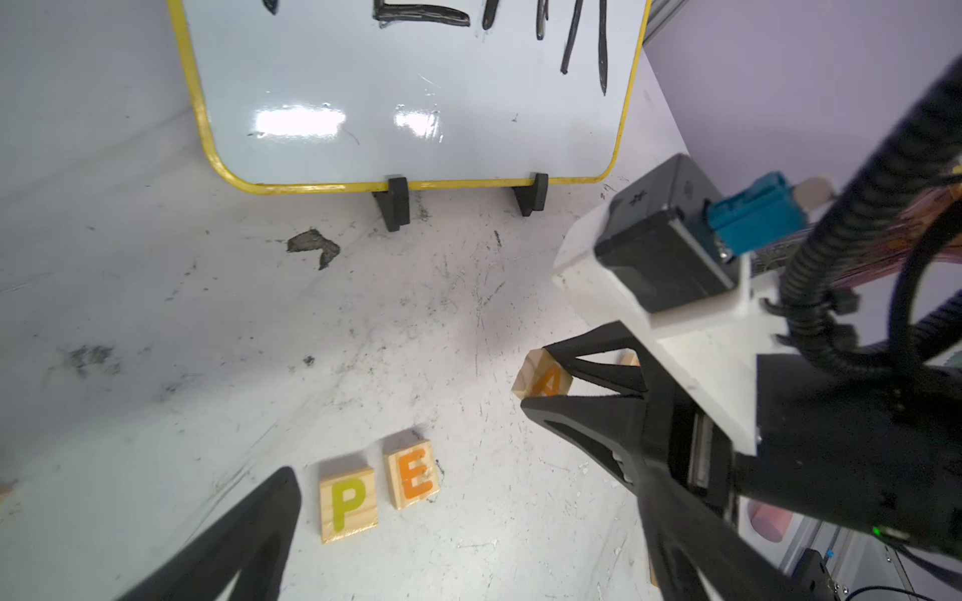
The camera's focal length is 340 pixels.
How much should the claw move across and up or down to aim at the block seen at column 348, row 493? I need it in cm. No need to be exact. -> left by 7 centimeters; down by 9 centimeters
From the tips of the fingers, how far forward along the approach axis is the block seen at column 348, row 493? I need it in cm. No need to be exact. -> roughly 6 centimeters
